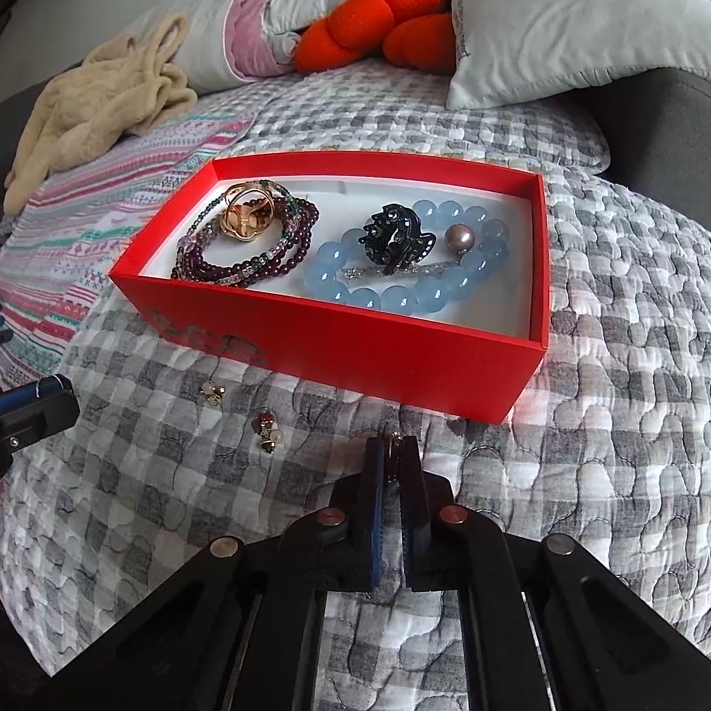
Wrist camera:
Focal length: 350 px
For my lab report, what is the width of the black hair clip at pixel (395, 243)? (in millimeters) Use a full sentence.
The black hair clip at pixel (395, 243) is approximately 23 mm in width.
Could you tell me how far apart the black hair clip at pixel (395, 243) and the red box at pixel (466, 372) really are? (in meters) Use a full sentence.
Between the black hair clip at pixel (395, 243) and the red box at pixel (466, 372), the distance is 0.050 m.
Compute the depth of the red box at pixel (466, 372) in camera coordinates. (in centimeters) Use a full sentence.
Along the camera's viewing axis, the red box at pixel (466, 372) is 10.3 cm out.
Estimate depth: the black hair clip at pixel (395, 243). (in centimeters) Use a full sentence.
The distance from the camera to the black hair clip at pixel (395, 243) is 11.3 cm.
